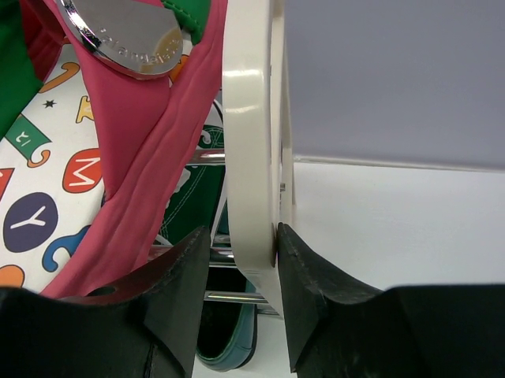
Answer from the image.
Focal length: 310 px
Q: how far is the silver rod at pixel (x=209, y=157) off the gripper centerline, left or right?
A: Left by 0.019 m
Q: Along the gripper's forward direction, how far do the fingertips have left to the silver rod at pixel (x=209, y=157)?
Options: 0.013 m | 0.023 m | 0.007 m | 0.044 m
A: 0.044 m
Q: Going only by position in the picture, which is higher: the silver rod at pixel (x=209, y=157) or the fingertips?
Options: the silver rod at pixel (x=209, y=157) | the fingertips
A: the silver rod at pixel (x=209, y=157)
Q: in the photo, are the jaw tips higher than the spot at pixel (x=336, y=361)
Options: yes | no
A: yes
